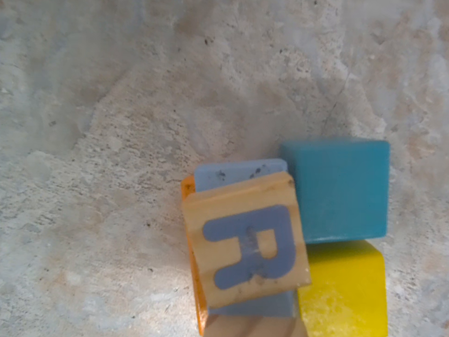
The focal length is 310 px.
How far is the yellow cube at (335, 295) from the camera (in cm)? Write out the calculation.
True size ≈ 2.9 cm
Opposite edges: (298, 298), (385, 291)
Size in pixels = √((385 − 298)² + (298 − 291)²) = 87 px
Depth = focal length × true size ÷ size in pixels = 310 × 2.9 ÷ 87 = 10.3 cm
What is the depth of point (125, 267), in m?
0.129
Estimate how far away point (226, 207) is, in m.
0.081
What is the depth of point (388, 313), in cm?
14.0
